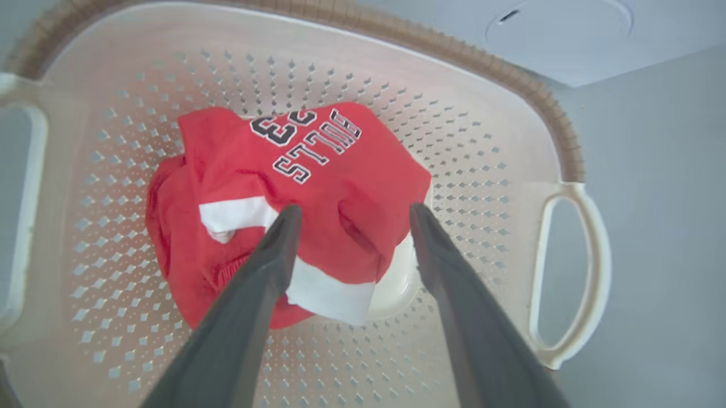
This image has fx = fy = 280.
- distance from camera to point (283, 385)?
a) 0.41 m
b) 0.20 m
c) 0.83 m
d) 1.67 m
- b) 0.20 m
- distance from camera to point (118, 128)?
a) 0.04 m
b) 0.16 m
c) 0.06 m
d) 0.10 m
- b) 0.16 m
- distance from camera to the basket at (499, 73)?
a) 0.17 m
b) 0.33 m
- a) 0.17 m
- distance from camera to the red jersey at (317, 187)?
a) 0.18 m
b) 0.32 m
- a) 0.18 m
